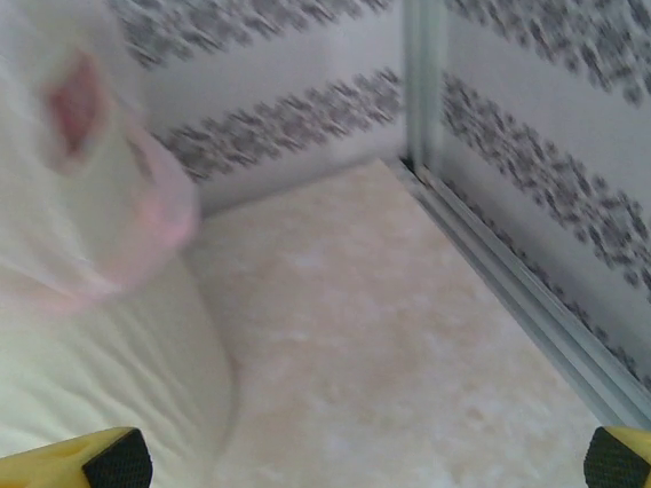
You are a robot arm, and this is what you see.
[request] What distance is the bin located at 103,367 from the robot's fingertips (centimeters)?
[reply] 16.2 centimeters
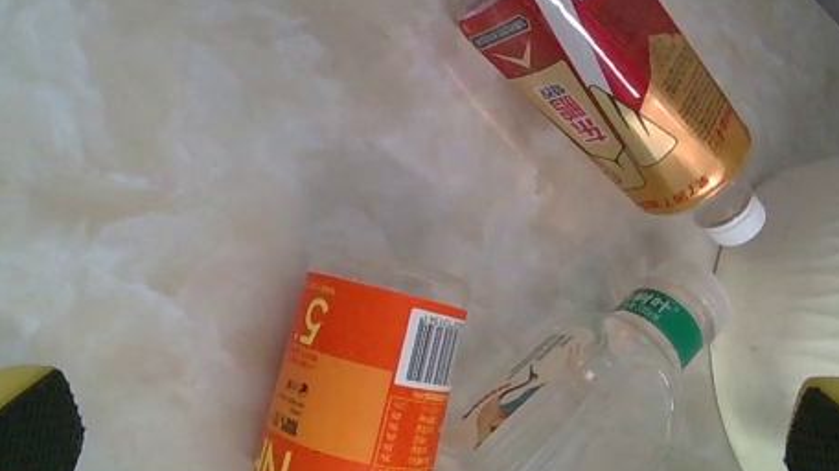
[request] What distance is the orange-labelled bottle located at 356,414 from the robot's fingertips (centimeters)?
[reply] 13.8 centimeters
